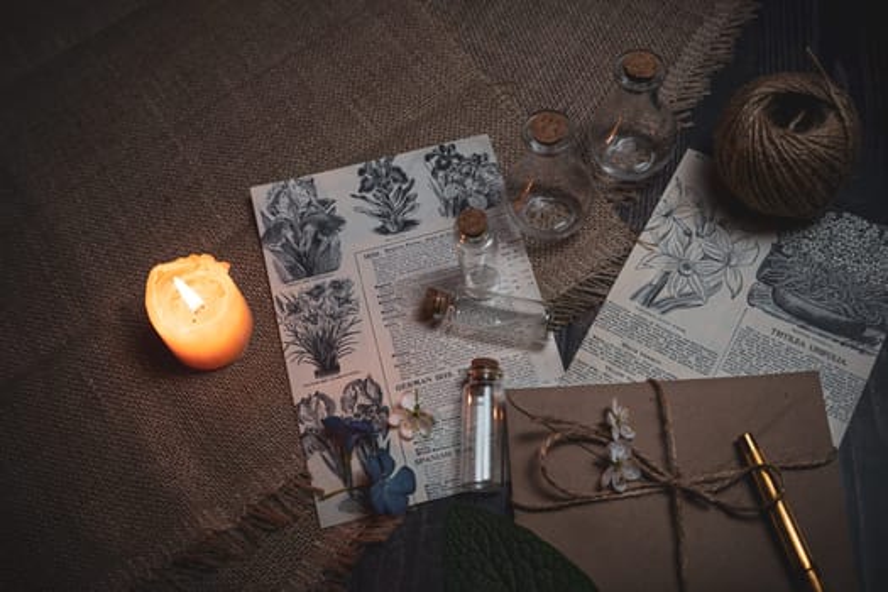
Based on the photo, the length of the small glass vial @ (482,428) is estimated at 0.069 metres.
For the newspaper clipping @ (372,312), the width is 0.152 metres.
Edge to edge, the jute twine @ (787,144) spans 0.077 metres.
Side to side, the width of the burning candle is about 0.060 metres.
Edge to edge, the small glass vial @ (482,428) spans 0.022 metres.
